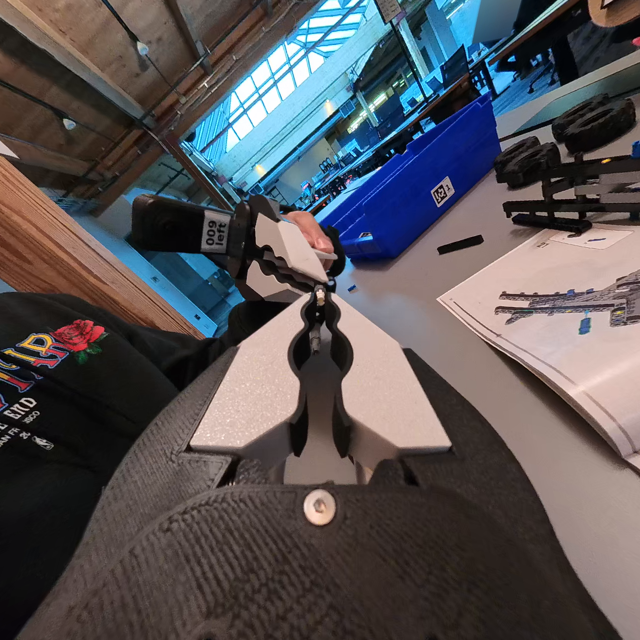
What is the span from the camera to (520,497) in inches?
2.16

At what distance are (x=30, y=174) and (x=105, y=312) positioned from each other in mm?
4807

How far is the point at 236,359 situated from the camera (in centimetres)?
8.9

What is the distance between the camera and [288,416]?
0.232ft

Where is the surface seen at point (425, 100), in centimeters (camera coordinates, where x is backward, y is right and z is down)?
(-342.1, 134.8, -279.2)

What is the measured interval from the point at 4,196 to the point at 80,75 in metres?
3.40

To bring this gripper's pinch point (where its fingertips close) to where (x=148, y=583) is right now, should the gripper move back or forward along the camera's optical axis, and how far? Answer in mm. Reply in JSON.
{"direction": "back", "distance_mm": 112}

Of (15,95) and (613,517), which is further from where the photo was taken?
(15,95)

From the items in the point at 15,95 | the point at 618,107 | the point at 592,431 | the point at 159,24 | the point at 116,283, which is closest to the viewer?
the point at 592,431

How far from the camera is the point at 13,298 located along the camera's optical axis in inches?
12.24

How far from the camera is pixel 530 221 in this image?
26.8cm

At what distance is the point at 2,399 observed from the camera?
22.3cm

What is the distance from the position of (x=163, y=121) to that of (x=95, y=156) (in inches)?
44.88

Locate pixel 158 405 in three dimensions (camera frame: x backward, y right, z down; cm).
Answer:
(-29.2, -17.6, 9.3)

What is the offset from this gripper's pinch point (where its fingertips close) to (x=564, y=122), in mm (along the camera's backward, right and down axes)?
(-193, 315, -240)

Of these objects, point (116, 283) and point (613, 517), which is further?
point (116, 283)

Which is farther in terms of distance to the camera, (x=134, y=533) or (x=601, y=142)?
(x=601, y=142)

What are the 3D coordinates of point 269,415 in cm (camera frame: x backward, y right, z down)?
(-7.1, -1.3, 2.5)

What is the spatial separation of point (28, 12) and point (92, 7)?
70.6 centimetres

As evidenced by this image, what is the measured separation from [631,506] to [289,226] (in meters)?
0.22

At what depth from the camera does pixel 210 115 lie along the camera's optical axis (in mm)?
4862

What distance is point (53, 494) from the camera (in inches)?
7.81

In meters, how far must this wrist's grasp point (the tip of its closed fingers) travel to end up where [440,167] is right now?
0.40

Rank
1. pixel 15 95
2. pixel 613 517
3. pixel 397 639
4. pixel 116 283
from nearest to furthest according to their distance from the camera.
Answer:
1. pixel 397 639
2. pixel 613 517
3. pixel 116 283
4. pixel 15 95

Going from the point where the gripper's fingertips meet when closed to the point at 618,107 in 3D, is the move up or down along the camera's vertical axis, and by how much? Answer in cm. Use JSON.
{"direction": "up", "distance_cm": 21.2}

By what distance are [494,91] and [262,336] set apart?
19.282 feet

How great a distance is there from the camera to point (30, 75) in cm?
262.4
